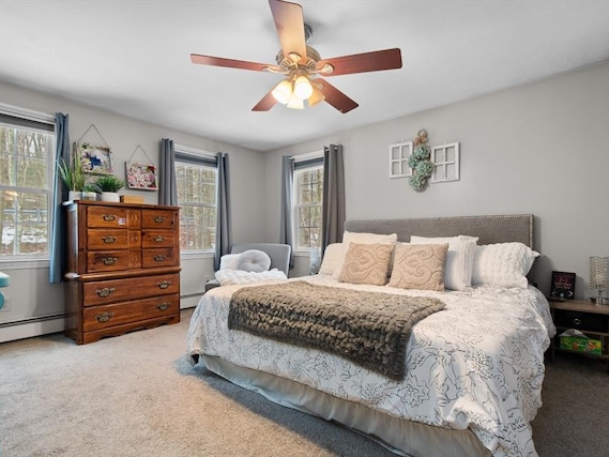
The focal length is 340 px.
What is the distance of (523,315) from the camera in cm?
182

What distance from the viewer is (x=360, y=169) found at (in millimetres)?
4292

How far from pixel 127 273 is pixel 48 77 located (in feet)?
6.36

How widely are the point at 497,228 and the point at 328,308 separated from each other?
85.9 inches

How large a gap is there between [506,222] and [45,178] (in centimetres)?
461

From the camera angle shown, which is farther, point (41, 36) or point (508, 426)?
point (41, 36)

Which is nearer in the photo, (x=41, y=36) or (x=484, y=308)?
(x=484, y=308)

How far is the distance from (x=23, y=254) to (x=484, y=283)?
4337 millimetres

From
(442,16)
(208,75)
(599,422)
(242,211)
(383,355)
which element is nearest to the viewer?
(383,355)

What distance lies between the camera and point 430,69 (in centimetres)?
282

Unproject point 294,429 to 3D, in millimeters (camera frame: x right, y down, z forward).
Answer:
(-49, 1079, 1806)

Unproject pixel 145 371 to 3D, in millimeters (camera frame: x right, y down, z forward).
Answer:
(-1202, 1084, 2582)

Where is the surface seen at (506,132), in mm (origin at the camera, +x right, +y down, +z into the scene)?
(1943, -924, 3167)

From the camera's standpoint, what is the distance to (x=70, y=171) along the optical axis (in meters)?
3.52

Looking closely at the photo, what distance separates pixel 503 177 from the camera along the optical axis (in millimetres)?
3185

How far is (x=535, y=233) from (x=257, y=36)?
9.46 feet

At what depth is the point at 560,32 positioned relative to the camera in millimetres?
2289

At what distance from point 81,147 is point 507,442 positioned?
4.30 meters

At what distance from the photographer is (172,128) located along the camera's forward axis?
4514 mm

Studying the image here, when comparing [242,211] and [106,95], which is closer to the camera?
[106,95]

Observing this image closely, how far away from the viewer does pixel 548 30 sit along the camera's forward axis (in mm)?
2267

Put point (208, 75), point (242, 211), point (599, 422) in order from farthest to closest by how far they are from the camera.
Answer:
1. point (242, 211)
2. point (208, 75)
3. point (599, 422)

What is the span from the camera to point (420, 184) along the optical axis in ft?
12.1
